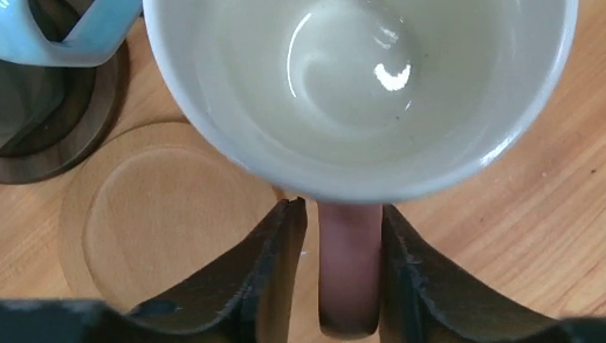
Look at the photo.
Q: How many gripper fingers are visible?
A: There are two gripper fingers.
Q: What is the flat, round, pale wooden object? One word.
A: Coaster
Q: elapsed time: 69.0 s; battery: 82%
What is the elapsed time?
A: 69.0 s
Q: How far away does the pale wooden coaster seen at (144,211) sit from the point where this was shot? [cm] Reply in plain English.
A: Close to 20.6 centimeters.
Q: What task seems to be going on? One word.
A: Placing
